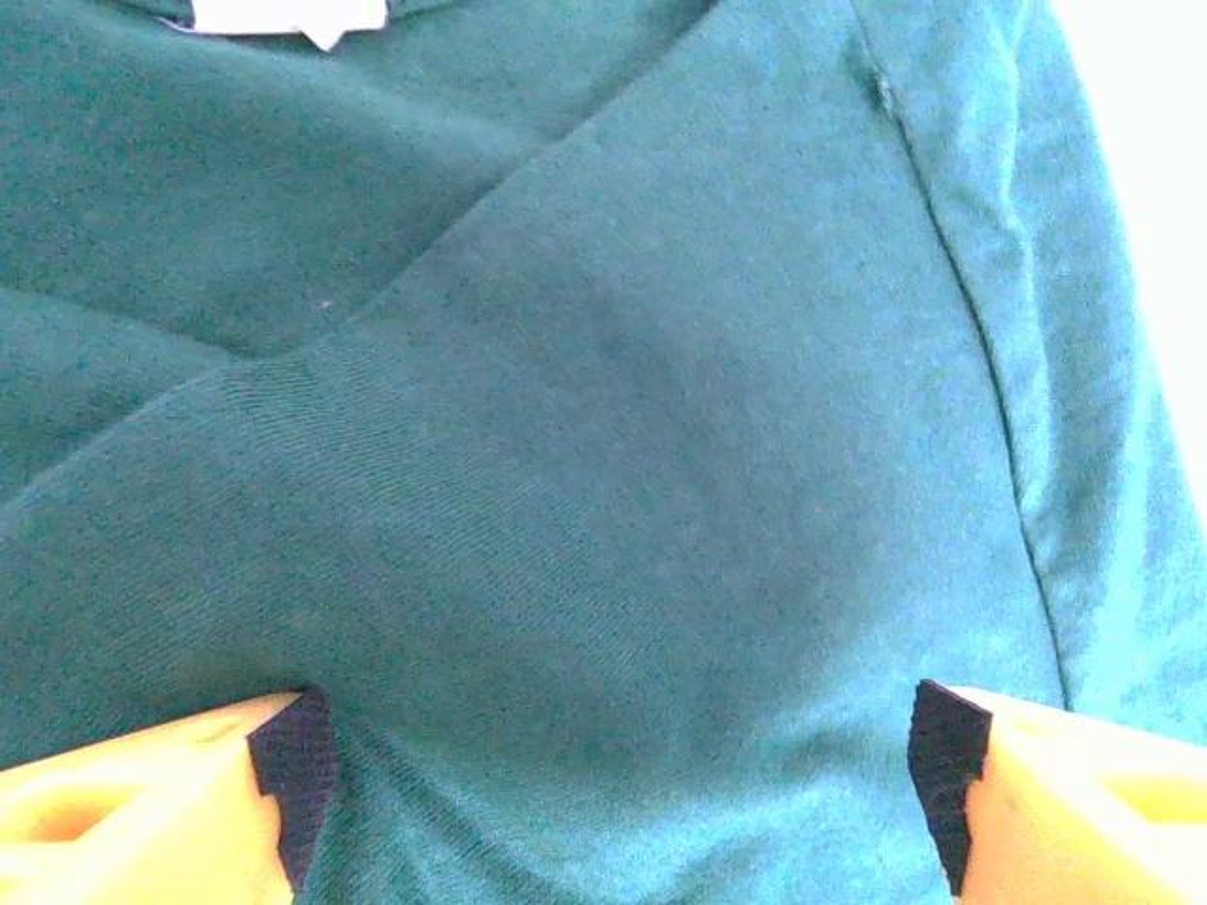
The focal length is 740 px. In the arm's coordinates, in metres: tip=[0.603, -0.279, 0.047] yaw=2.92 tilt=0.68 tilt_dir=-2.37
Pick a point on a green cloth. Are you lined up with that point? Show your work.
Green cloth: at (610, 391)
Going straight down, the gripper lands at: (573, 702)
Offset right in the picture ≈ 0.006 m
Offset up in the picture ≈ 0.046 m
Picture right, in the arm's axes = (cos(yaw), sin(yaw)) = (cos(2.92), sin(2.92)) = (-0.976, 0.220)
Picture up, in the arm's axes = (-sin(yaw), cos(yaw)) = (-0.220, -0.976)
Move = offset right × picture right + offset up × picture up = 0.006 × (-0.976, 0.220) + 0.046 × (-0.220, -0.976) = (-0.016, -0.044) m
Target = tip + move = (0.603, -0.279) + (-0.016, -0.044) = (0.587, -0.323) m
Length of the move = √((-0.016)² + (-0.044)²) = 0.047 m
Lined up (within 0.02 m)? 0.047 ≥ 0.02, so no
